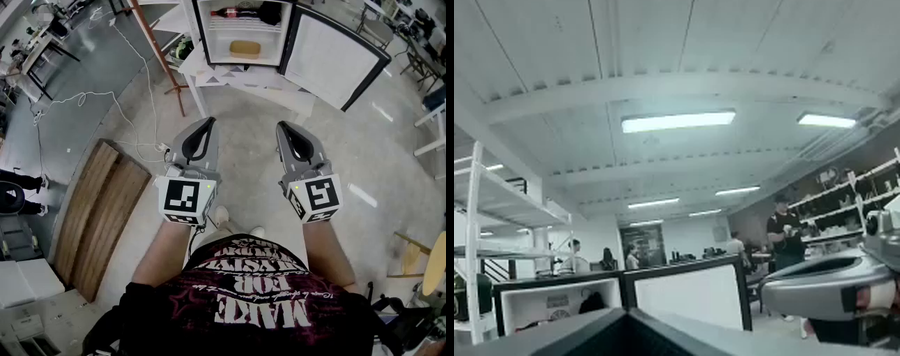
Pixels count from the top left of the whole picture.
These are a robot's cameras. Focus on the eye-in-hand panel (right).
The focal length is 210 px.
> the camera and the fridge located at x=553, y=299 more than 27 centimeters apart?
Yep.
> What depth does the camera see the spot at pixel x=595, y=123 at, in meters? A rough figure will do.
2.39 meters.
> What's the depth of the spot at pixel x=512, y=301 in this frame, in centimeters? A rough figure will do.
52 centimeters.
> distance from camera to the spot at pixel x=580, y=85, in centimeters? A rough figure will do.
176 centimeters.
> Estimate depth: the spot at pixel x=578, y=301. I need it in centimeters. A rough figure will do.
68 centimeters.
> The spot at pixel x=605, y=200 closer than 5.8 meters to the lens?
Yep.
